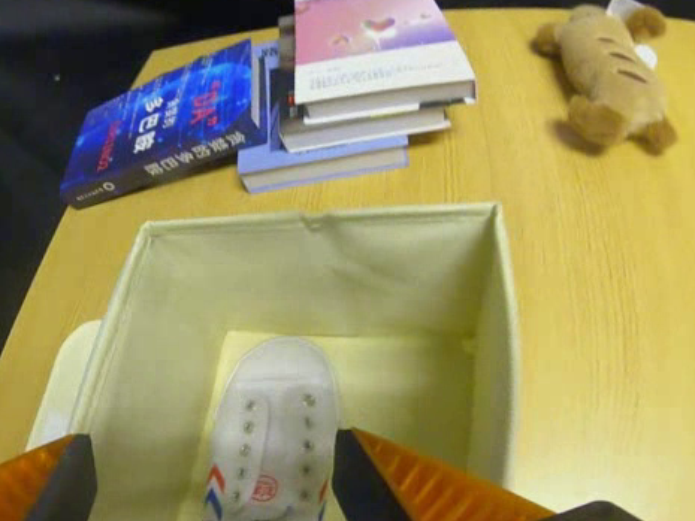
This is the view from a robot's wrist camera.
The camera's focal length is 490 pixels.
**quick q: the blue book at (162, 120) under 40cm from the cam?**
no

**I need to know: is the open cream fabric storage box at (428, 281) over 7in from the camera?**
yes

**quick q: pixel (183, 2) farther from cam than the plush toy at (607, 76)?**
yes

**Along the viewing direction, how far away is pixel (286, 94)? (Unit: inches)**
18.2in

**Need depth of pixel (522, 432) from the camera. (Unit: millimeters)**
321mm

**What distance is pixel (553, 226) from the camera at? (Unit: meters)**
0.403m

